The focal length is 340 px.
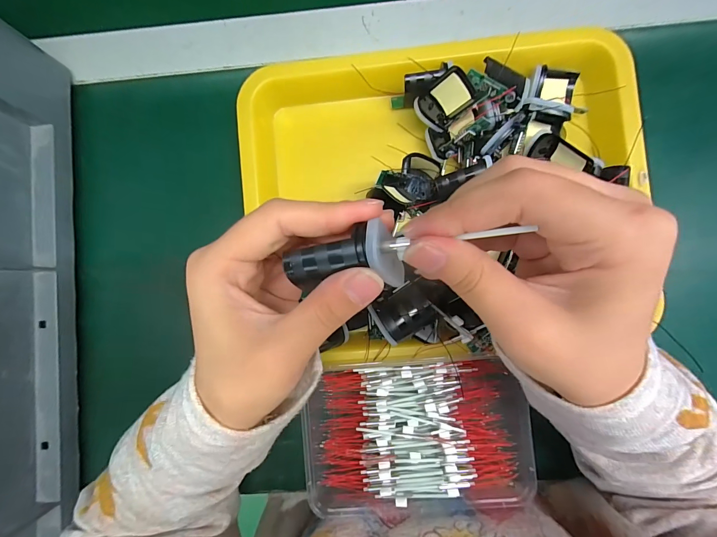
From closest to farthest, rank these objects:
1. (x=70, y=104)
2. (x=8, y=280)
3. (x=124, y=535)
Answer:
(x=124, y=535), (x=8, y=280), (x=70, y=104)

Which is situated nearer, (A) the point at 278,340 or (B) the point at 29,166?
(A) the point at 278,340

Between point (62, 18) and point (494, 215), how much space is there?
54.4cm

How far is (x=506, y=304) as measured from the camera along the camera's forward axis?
11.6cm

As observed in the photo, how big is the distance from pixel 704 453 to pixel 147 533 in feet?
1.06

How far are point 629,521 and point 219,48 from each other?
19.05 inches

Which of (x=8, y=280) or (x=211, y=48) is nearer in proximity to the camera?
(x=8, y=280)

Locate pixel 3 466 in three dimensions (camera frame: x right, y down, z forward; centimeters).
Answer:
(-26.7, 14.8, 25.3)

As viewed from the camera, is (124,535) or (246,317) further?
(124,535)

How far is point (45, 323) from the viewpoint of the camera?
292 millimetres

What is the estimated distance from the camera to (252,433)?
0.15 metres

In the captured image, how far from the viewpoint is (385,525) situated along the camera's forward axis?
241 mm

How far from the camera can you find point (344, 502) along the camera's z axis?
0.26 metres

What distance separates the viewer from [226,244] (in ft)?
0.42

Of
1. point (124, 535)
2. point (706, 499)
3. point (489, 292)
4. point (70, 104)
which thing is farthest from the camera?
point (70, 104)

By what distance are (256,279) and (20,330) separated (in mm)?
270

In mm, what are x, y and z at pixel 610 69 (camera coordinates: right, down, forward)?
(209, -165, 280)

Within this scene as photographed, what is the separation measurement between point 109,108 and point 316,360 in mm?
323

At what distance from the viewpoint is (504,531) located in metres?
0.21

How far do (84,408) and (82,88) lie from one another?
30.5cm

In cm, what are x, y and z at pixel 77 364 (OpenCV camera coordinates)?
(-25.6, 8.7, 30.7)

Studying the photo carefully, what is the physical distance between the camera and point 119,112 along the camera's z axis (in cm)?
32.7

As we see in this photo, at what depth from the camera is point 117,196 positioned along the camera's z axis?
1.110 feet
